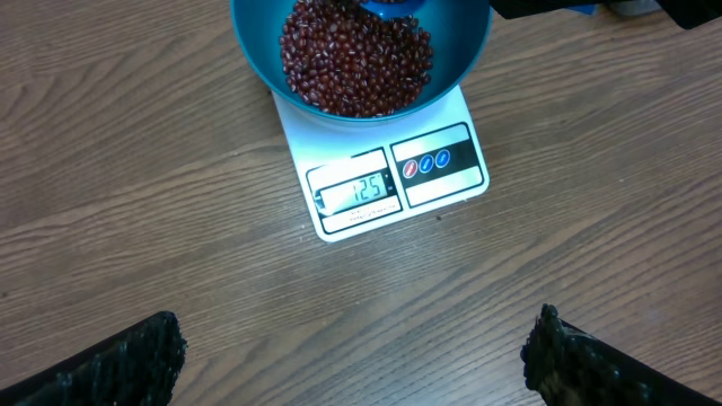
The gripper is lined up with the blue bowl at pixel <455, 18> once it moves 7.1 cm right and 7.8 cm up.
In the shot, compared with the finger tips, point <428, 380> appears lower.
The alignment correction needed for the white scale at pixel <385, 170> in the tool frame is 1.9 cm right and 3.6 cm down.
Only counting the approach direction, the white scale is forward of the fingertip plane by 21.4 cm.
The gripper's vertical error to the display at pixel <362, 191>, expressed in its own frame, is 5.1 cm down.
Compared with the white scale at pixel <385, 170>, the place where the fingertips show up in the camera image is lower.
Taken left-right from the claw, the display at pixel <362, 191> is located 0.1 cm right.
